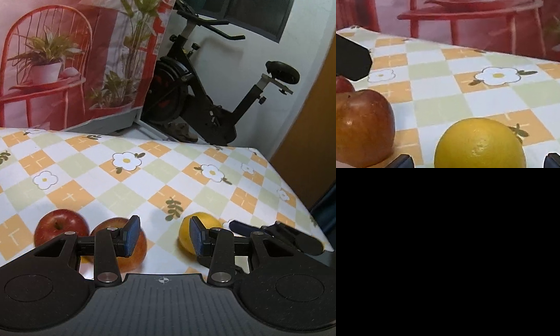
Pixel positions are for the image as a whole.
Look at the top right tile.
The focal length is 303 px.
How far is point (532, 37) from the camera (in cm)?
100.6
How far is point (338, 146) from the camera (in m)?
0.203
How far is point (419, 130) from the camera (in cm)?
27.6
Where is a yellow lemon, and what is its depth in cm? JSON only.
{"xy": [481, 164], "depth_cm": 15.9}
